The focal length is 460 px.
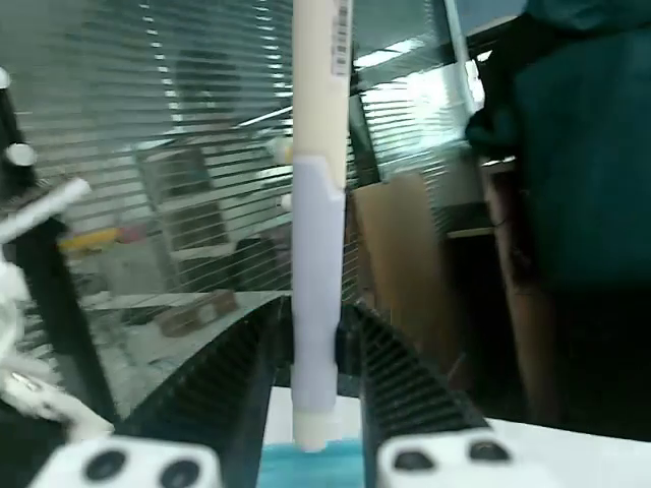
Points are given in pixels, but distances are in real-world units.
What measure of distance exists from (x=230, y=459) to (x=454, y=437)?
3.9 cm

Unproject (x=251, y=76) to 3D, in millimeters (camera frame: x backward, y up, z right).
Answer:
(-1054, 385, -190)

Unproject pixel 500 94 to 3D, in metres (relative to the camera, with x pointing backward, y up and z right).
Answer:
(-1.050, 0.343, 0.379)

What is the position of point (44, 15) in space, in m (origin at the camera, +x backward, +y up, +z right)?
(-0.706, 0.354, -0.450)

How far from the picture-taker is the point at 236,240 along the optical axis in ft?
3.257

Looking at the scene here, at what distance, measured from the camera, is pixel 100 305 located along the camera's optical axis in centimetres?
75.1

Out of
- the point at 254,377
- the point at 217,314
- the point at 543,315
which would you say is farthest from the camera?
the point at 543,315

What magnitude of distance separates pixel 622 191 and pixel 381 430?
1.002 meters

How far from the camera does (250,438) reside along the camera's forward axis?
0.094 meters

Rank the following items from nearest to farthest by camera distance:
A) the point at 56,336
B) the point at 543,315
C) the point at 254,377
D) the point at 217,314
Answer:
the point at 254,377 < the point at 56,336 < the point at 217,314 < the point at 543,315

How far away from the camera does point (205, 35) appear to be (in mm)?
958

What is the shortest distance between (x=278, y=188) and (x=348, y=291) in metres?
0.359

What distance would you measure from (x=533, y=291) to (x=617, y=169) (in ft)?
1.586

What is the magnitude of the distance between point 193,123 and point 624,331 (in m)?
1.034

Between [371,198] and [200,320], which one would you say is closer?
[200,320]

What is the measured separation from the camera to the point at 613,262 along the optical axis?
3.125 feet

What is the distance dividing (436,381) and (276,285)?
99.7cm

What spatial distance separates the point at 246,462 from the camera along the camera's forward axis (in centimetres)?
9.1

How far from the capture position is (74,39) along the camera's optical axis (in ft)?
2.451

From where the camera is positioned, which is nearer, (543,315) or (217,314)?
(217,314)

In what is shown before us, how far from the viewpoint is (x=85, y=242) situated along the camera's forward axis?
740 millimetres

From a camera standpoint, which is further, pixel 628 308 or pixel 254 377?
pixel 628 308

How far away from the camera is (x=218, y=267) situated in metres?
0.948
